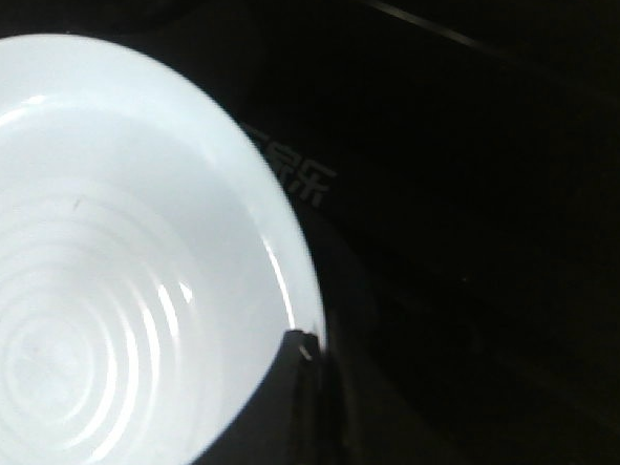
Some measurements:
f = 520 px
The estimated depth of the point at (95, 194) from the camera is 141 mm.
A straight line from the point at (95, 194) to the point at (12, 68) would be 38 mm long.
The Euclidean distance from the point at (1, 256) to the point at (455, 145) measures 143 mm.
Out of the point at (1, 256) and the point at (361, 58), closest to the camera is the point at (1, 256).
